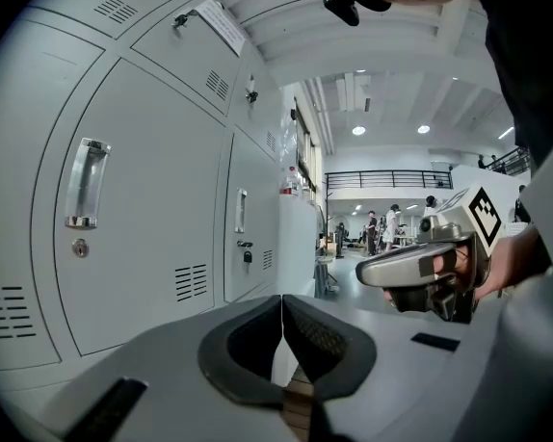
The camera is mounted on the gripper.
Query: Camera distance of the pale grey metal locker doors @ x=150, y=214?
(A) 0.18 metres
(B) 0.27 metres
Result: A
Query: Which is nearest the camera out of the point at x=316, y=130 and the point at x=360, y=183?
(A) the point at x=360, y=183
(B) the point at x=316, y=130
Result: B
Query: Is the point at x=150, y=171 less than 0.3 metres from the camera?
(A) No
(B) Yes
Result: B
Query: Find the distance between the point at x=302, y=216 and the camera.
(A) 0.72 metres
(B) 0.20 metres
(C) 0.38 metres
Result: A
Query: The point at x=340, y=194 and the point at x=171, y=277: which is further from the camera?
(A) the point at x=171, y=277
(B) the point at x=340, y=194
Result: B
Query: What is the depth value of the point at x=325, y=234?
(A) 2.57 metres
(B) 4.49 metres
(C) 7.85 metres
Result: A
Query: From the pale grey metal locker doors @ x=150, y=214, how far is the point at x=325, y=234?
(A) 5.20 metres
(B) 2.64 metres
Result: B
